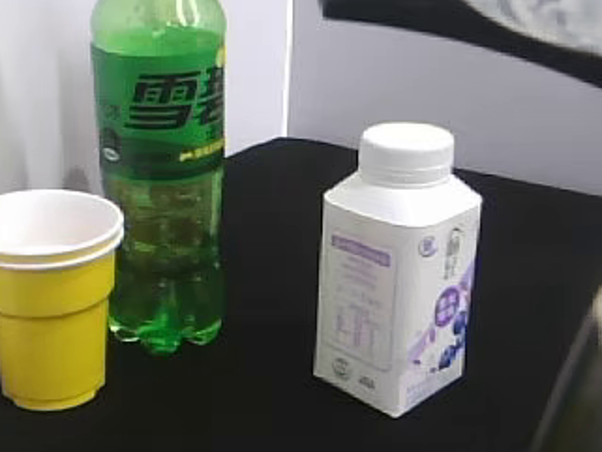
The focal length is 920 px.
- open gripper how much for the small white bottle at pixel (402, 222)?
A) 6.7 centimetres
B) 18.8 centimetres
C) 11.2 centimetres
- A
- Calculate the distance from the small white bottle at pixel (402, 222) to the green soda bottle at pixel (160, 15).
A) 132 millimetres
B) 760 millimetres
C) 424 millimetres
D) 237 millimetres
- A
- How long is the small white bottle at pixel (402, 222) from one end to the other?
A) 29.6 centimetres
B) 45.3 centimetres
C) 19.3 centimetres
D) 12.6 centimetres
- D
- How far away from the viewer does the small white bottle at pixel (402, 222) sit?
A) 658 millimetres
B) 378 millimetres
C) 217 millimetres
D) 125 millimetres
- B
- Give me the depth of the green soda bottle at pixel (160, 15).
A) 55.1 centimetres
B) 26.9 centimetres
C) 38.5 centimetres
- C
